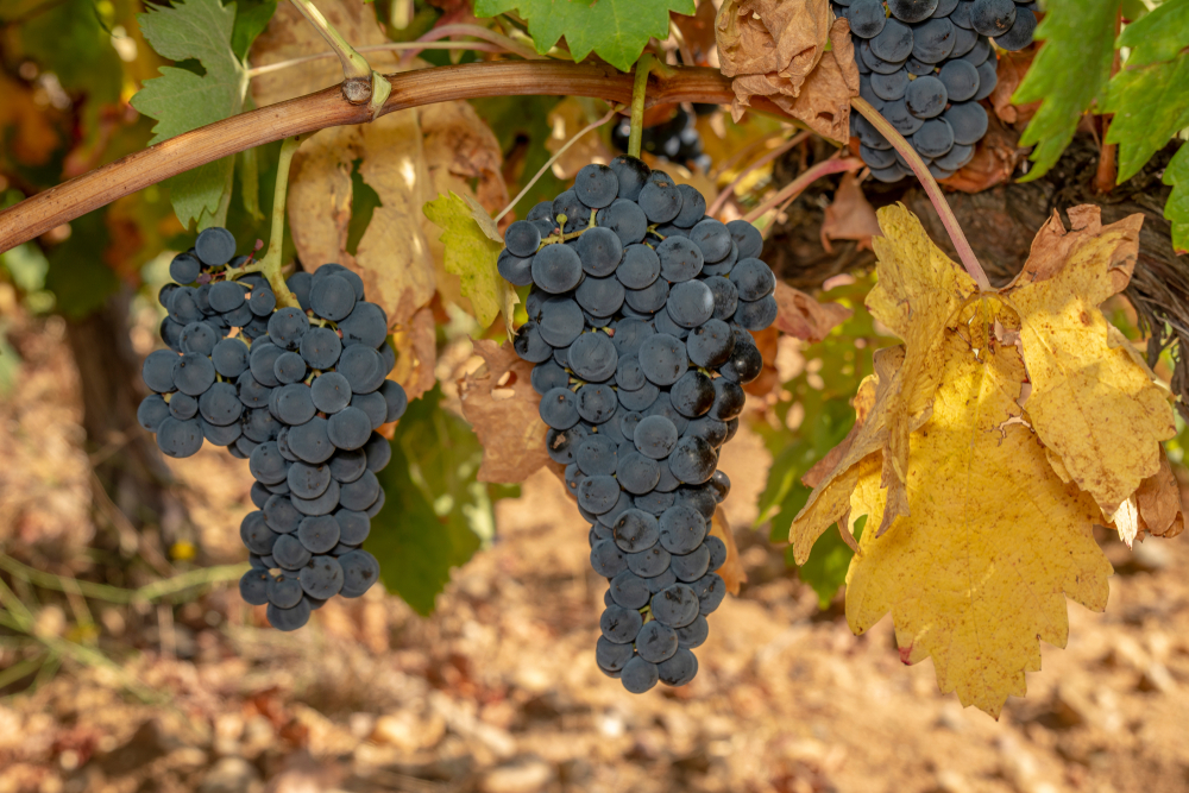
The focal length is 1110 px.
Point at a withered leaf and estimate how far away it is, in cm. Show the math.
Position in the image: (504, 414)
Edge pixels: (489, 339), (517, 480)
Size in the image = sqrt((517 - 489)**2 + (480 - 339)**2) = 144 px
Real size ~ 5.4 cm
Depth = focal length * real size / size in the image = 1110 * 5.4 / 144 = 41.6 cm
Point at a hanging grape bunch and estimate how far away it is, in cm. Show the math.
Position in the image: (641, 390)
Edge pixels: (627, 157), (660, 680)
Size in the image = sqrt((660 - 627)**2 + (680 - 157)**2) = 524 px
Real size ~ 17.4 cm
Depth = focal length * real size / size in the image = 1110 * 17.4 / 524 = 36.9 cm
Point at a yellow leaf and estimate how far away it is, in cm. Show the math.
Position in the image: (979, 535)
Edge pixels: (975, 703), (989, 300)
Size in the image = sqrt((989 - 975)**2 + (703 - 300)**2) = 403 px
Real size ~ 13.7 cm
Depth = focal length * real size / size in the image = 1110 * 13.7 / 403 = 37.7 cm
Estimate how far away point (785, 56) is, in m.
0.371
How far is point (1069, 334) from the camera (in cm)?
35.3
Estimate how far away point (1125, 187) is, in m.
0.421
